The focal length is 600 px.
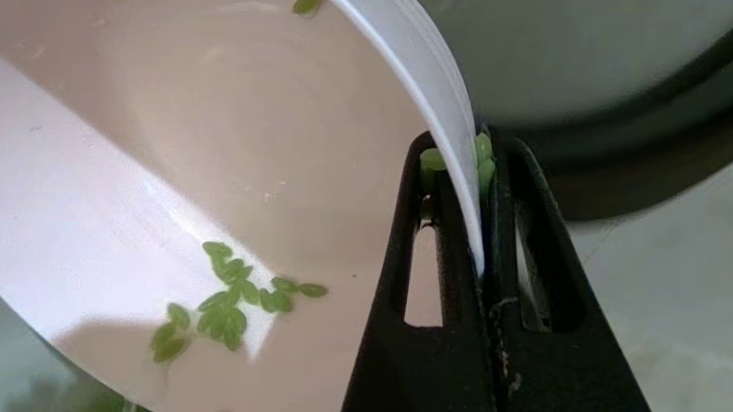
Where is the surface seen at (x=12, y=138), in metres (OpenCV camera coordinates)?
(-0.098, -0.019, 0.172)

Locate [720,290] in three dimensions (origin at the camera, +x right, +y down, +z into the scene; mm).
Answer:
(259, 62, 422)

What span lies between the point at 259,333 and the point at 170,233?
1.71 inches

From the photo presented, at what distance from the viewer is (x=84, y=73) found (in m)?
0.174

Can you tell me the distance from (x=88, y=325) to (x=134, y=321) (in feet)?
0.042

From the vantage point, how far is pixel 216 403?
0.601ft

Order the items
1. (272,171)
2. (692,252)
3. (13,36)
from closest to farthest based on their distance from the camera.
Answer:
(13,36) → (272,171) → (692,252)

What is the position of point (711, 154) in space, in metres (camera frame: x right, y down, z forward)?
(0.116, -0.017, 0.192)

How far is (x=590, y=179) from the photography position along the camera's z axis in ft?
0.730

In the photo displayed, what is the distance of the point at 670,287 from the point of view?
43.0cm

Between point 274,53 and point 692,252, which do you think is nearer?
point 274,53

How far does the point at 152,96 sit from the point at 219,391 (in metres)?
0.091

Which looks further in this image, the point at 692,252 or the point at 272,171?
the point at 692,252

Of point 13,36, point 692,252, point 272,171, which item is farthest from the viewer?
point 692,252

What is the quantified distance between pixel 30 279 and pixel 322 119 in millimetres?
94

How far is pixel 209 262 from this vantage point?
204mm

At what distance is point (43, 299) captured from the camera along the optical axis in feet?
0.585

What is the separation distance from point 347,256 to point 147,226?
0.065 metres

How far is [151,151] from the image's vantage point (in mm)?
194

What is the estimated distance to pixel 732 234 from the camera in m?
0.393

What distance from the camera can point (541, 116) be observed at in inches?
8.77

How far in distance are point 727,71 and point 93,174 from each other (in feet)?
0.652
